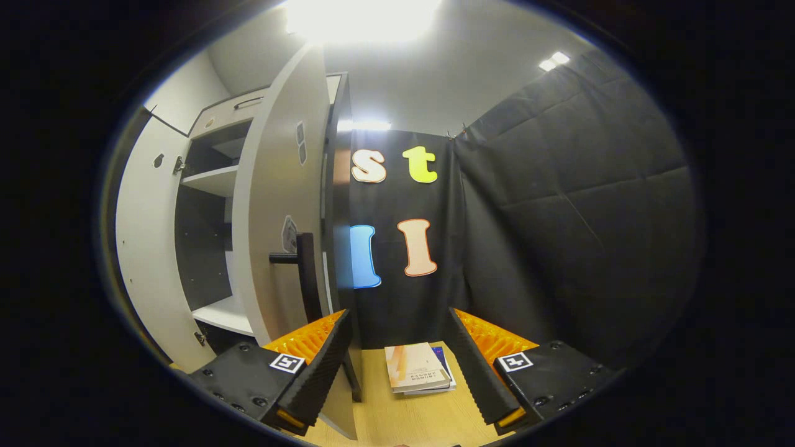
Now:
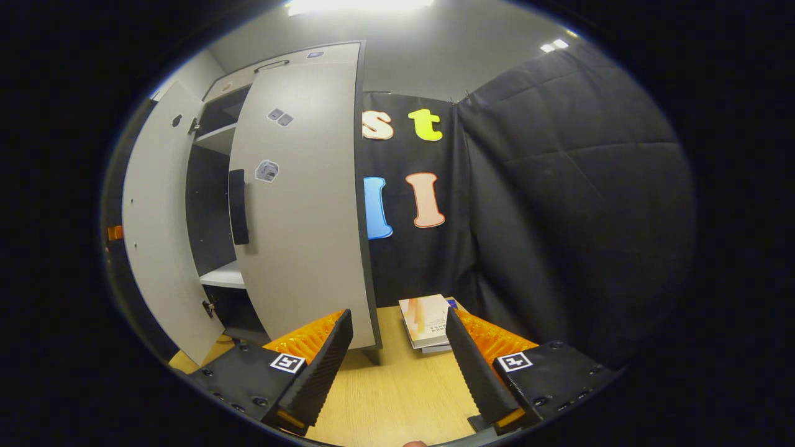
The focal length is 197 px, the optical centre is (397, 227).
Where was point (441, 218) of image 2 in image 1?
[433, 267]
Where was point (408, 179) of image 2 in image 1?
[400, 226]
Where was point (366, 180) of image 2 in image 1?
[355, 228]
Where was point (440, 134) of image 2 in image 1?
[434, 175]
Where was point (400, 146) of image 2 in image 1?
[392, 190]
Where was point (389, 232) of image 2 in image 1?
[377, 282]
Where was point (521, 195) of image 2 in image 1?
[517, 242]
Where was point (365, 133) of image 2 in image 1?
[356, 175]
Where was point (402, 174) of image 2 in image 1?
[394, 220]
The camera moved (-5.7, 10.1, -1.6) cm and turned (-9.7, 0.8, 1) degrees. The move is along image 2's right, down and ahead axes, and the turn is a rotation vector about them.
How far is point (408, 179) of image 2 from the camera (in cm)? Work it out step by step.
In image 1: (400, 226)
Lens distortion: too large to triangulate
Depth ≈ 94.6 cm
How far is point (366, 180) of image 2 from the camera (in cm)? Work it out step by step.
In image 1: (355, 228)
Lens distortion: too large to triangulate
Depth ≈ 81.6 cm
